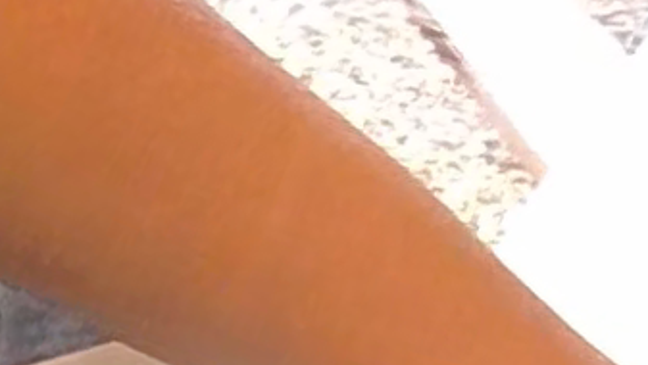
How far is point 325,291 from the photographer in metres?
0.300

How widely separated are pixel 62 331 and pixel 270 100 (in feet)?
2.007

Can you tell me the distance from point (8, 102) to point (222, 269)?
65mm

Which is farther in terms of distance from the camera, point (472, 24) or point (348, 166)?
point (472, 24)

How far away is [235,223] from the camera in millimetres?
290

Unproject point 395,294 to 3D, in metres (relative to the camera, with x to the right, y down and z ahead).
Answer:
(0.018, 0.028, 0.304)

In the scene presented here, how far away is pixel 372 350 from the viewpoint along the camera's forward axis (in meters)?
0.306

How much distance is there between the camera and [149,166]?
0.915ft

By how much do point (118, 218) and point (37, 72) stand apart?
3.9 cm

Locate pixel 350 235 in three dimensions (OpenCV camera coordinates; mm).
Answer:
(7, 13, 299)

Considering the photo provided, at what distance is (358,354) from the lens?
12.06 inches

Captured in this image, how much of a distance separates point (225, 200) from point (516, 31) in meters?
0.434

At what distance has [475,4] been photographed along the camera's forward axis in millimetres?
704

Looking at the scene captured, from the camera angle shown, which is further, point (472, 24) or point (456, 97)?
point (472, 24)

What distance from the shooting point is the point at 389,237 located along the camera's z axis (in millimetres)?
303

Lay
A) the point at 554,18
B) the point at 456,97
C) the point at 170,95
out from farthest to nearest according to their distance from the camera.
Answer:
the point at 554,18 → the point at 456,97 → the point at 170,95

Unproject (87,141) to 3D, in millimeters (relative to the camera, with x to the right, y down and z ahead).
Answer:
(-53, -9, 272)

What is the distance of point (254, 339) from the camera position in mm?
303

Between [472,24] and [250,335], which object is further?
[472,24]

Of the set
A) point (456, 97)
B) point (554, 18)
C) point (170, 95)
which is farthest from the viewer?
point (554, 18)

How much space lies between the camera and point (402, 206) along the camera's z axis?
30.6 centimetres

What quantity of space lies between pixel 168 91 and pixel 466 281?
0.302ft
